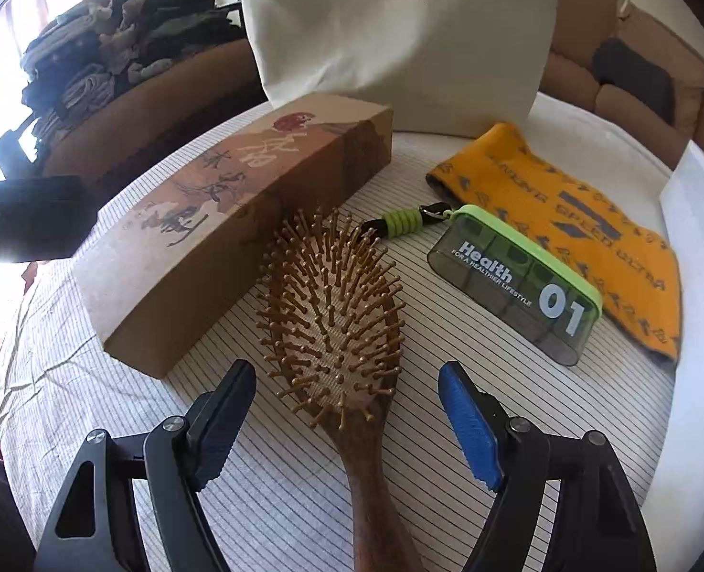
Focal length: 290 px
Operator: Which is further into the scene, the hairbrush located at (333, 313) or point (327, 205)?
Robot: point (327, 205)
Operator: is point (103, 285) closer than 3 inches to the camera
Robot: nope
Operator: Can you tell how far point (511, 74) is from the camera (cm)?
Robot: 19.4 centimetres
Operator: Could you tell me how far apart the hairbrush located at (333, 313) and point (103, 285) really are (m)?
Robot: 0.119 metres
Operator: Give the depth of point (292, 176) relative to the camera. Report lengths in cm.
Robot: 14.7 centimetres
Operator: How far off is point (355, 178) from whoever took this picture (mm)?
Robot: 193 millimetres
